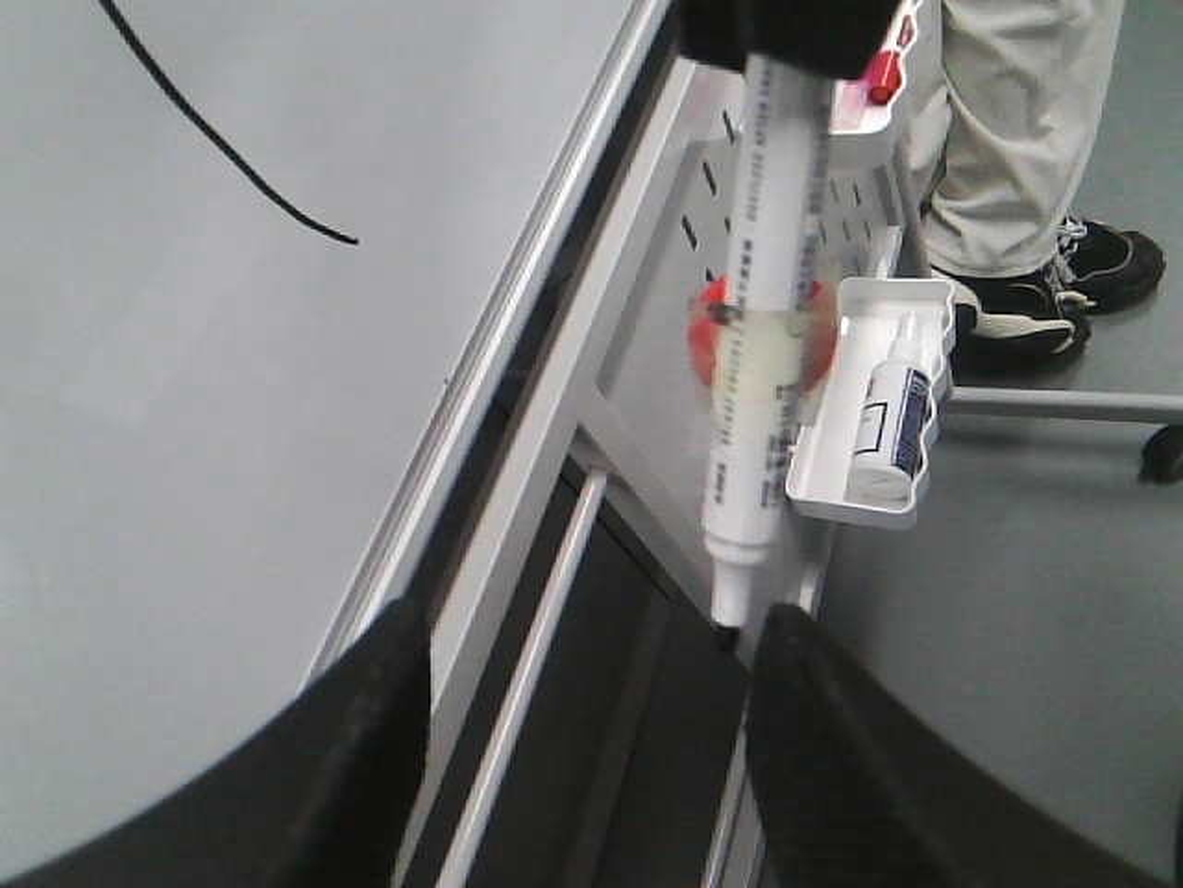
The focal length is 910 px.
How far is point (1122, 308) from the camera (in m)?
1.145
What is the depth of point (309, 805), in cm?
7.0
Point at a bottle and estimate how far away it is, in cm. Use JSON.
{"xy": [884, 463], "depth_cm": 59.4}
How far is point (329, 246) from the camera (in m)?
0.260
